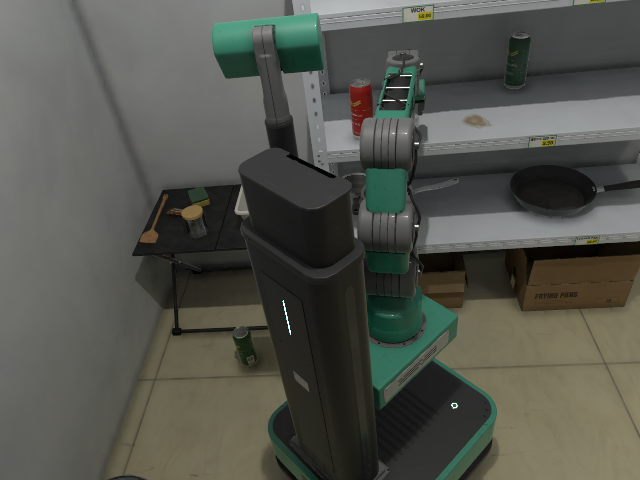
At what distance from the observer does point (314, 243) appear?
78.1cm

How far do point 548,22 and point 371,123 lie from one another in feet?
3.490

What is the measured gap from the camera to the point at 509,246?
5.613 feet

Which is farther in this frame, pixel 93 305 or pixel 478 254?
pixel 478 254

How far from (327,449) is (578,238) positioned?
1.070m

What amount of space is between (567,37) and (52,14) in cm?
160.3

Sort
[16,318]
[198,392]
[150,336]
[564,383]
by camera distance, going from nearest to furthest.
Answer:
[16,318]
[564,383]
[198,392]
[150,336]

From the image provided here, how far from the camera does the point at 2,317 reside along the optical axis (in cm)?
126.0

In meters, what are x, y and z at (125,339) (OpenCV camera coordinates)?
(-0.703, 0.359, 1.868)

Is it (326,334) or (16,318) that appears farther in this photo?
(16,318)

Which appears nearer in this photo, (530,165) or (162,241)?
(162,241)

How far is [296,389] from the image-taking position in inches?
44.70

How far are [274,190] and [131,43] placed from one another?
125.0 cm

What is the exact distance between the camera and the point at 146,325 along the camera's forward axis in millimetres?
2046

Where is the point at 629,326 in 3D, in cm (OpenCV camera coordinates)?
(112.8, 31.5, 188.4)

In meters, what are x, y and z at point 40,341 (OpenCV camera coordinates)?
(-0.755, 0.274, 1.396)

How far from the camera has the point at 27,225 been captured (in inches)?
54.03

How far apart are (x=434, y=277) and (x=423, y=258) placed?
207 millimetres

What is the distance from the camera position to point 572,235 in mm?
1674

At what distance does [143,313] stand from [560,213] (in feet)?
5.148

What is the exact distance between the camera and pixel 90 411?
161.6 centimetres

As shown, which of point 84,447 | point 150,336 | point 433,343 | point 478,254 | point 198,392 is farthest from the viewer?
point 478,254

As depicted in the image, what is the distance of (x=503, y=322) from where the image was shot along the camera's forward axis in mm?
1961
